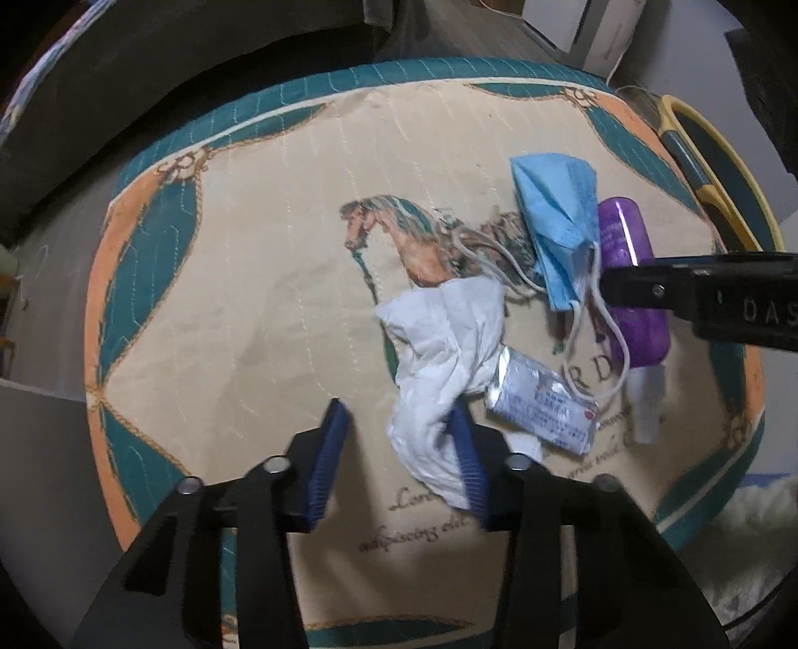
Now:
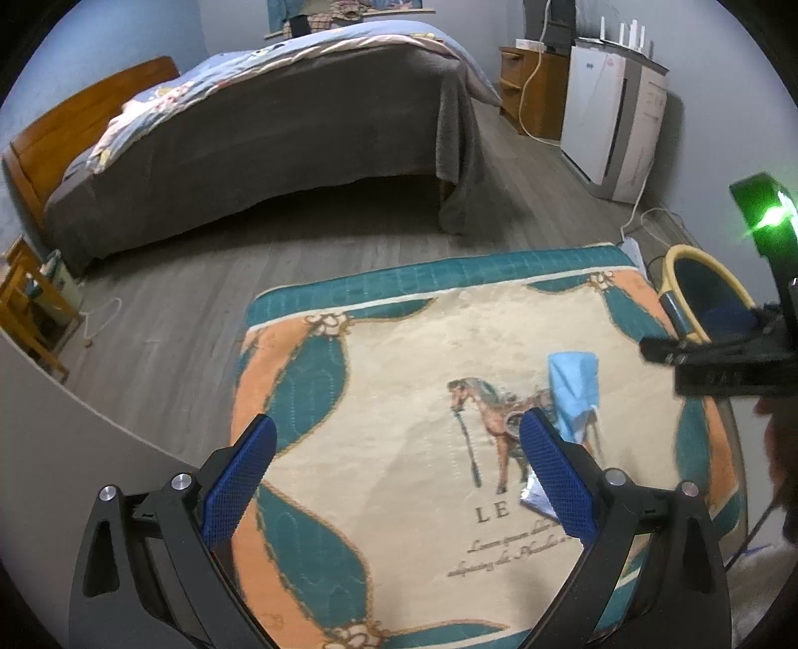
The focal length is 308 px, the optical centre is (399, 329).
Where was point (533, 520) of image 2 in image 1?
hidden
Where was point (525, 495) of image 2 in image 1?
[494, 398]
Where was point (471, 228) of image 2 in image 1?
hidden
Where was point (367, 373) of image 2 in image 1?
[221, 214]
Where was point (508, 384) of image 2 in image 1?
[446, 204]
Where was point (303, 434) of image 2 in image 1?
[142, 323]
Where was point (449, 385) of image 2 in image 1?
[343, 209]
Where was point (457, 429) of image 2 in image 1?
[355, 279]
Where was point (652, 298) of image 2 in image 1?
[650, 134]
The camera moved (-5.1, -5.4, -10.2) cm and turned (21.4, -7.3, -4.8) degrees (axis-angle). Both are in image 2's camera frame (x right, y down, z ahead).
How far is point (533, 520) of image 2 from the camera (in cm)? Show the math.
Match in image 1: hidden, so can't triangulate
Estimated depth ≈ 18.9 cm
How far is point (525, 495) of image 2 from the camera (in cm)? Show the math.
Match in image 1: (494, 398)
Lens distortion: too large to triangulate
Estimated depth ≈ 20.1 cm
